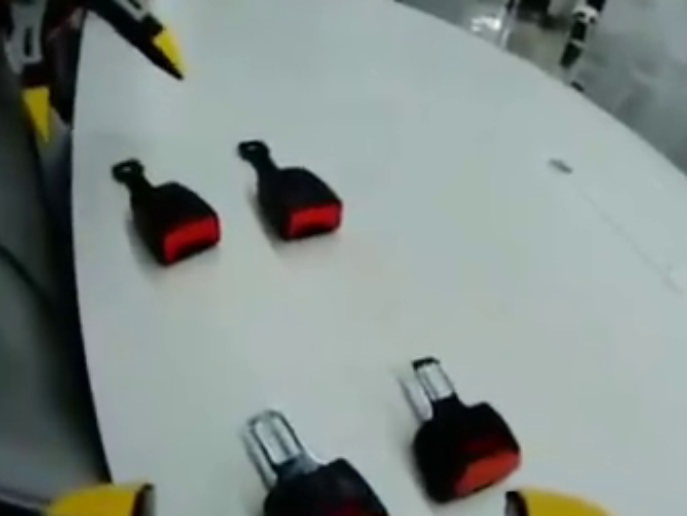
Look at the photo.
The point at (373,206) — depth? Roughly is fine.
Around 0.39 meters
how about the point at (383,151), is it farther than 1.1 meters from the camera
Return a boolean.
False
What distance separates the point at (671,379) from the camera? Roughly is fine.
Around 0.31 meters
